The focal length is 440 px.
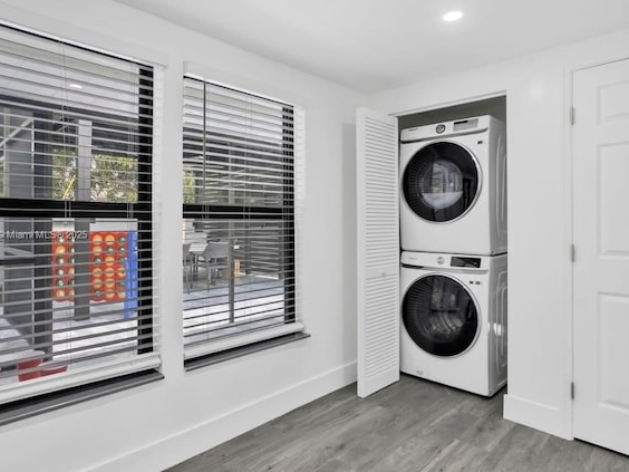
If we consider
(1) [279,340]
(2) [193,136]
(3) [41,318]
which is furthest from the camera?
(1) [279,340]

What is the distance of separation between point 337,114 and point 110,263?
1.89m

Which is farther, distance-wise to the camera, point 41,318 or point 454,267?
point 454,267

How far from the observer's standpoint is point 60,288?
1847mm

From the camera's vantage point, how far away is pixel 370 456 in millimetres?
2295

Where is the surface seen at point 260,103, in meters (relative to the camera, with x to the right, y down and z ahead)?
(-0.34, -0.82, 2.68)

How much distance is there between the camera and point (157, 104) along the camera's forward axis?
2150 millimetres

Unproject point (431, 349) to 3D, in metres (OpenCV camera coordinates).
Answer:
(0.86, 0.84, 3.24)

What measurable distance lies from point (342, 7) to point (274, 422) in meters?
2.32

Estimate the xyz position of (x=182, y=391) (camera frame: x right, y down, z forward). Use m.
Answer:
(-0.69, 0.81, 2.24)

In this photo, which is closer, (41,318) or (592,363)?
(41,318)

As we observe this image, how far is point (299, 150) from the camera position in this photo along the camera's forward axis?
9.55 feet

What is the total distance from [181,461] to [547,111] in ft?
9.15

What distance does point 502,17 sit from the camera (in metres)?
2.16

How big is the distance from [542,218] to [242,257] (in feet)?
5.88

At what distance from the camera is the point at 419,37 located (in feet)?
7.84

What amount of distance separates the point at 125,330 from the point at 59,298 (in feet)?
1.09

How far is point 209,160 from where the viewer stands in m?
2.41

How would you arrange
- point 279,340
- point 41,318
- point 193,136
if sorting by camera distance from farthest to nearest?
point 279,340 > point 193,136 > point 41,318

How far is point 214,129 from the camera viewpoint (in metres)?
2.45

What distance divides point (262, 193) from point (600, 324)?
2060mm

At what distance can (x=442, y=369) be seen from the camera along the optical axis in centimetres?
320
